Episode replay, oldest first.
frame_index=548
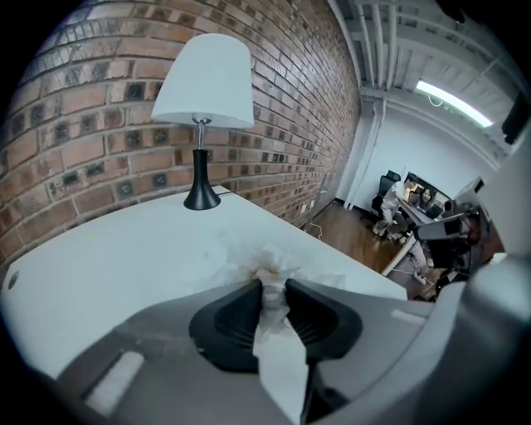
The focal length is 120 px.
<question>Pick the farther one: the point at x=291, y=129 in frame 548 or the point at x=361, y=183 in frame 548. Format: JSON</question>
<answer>{"answer": "point at x=361, y=183 in frame 548"}</answer>
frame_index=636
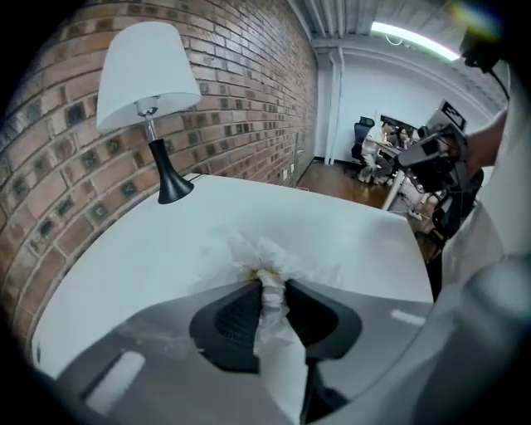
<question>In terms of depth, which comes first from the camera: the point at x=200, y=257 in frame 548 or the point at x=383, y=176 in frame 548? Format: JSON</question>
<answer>{"answer": "point at x=200, y=257 in frame 548"}</answer>
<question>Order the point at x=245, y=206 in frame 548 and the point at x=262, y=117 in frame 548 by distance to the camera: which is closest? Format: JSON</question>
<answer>{"answer": "point at x=245, y=206 in frame 548"}</answer>
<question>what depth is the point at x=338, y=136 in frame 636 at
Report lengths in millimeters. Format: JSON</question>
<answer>{"answer_mm": 2222}</answer>
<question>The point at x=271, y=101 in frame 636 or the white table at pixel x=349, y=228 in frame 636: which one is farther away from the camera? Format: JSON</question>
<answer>{"answer": "point at x=271, y=101 in frame 636"}</answer>
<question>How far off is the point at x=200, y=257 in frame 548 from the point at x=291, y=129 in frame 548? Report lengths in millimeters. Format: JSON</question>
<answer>{"answer_mm": 739}</answer>
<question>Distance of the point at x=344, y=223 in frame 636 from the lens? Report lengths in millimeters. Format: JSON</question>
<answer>{"answer_mm": 172}</answer>
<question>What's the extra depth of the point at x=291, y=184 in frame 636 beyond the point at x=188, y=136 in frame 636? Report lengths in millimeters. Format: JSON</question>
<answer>{"answer_mm": 1225}</answer>
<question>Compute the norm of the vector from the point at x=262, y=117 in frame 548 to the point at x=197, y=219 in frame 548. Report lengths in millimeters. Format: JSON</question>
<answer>{"answer_mm": 479}</answer>
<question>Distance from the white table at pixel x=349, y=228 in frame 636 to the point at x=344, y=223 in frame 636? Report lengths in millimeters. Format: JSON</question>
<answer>{"answer_mm": 12}</answer>
